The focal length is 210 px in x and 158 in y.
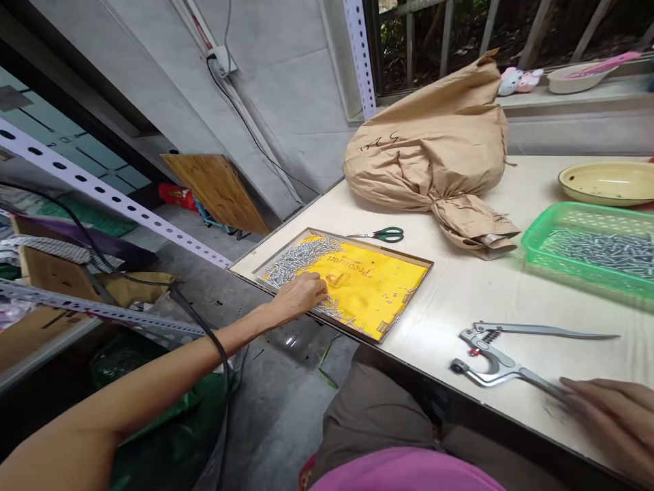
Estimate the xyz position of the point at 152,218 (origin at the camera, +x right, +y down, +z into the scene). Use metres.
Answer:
(-0.317, -0.064, 0.404)

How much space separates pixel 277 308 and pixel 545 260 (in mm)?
449

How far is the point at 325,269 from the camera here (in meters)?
0.468

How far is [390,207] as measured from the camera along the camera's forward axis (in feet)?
1.833

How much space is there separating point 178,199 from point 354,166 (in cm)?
261.8

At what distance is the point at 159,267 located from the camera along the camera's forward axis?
78.82 inches

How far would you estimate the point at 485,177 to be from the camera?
421 millimetres

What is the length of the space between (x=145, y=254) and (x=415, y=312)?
227.3 centimetres

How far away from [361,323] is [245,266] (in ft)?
1.142

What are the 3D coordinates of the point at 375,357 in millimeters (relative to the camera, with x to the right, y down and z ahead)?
(96, 287, 413)

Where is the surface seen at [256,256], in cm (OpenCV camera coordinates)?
(-18.9, 3.7, 58.4)

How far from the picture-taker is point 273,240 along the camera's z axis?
0.612 metres

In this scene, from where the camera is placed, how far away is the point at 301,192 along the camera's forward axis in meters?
1.492

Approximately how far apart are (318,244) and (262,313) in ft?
0.882

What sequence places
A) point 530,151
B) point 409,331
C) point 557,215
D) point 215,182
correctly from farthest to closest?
point 215,182 → point 530,151 → point 557,215 → point 409,331

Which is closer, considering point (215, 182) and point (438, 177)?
point (438, 177)

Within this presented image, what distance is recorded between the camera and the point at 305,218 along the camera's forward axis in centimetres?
65.2

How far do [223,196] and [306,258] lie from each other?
1.024 m

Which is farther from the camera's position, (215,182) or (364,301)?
(215,182)

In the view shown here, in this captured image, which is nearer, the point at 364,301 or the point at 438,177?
the point at 364,301

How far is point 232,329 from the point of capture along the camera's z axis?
0.281 metres

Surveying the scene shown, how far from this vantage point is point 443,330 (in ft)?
1.080

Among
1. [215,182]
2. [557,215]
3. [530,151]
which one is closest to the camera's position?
[557,215]
